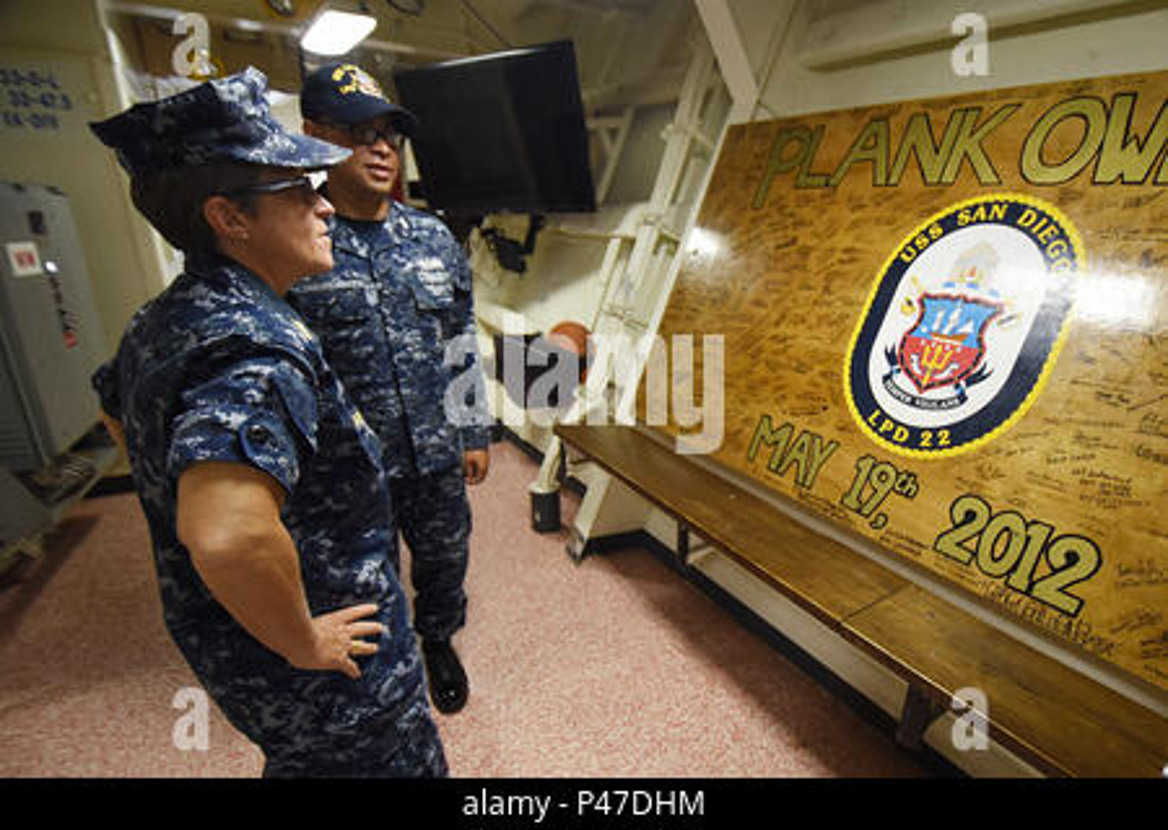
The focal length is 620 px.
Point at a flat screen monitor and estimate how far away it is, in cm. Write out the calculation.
Pixel: (502, 133)
Endpoints: (398, 94), (587, 162)
Apparent span = √((587 − 398)² + (162 − 94)²) = 201 px
Real span ≈ 83.7 cm
Distance from the camera = focal length × real span ÷ apparent span = 620 × 83.7 ÷ 201 = 258.2 cm
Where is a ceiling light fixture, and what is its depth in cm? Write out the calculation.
Pixel: (336, 32)
Endpoints: (302, 42), (375, 22)
Apparent span = √((375 − 302)² + (42 − 22)²) = 76 px
Real span ≈ 32.9 cm
Distance from the camera = focal length × real span ÷ apparent span = 620 × 32.9 ÷ 76 = 268.4 cm
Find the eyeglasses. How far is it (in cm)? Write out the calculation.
Pixel: (279, 188)
Endpoints: (224, 193), (315, 190)
Apparent span = √((315 − 224)² + (193 − 190)²) = 91 px
Real span ≈ 11.9 cm
Distance from the camera = focal length × real span ÷ apparent span = 620 × 11.9 ÷ 91 = 81.1 cm
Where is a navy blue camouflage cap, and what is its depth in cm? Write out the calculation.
Pixel: (211, 130)
Endpoints: (89, 125), (349, 151)
Apparent span = √((349 − 89)² + (151 − 125)²) = 261 px
Real span ≈ 30.5 cm
Distance from the camera = focal length × real span ÷ apparent span = 620 × 30.5 ÷ 261 = 72.5 cm
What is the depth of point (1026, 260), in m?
1.218
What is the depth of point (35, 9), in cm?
234.6
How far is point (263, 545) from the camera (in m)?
0.669
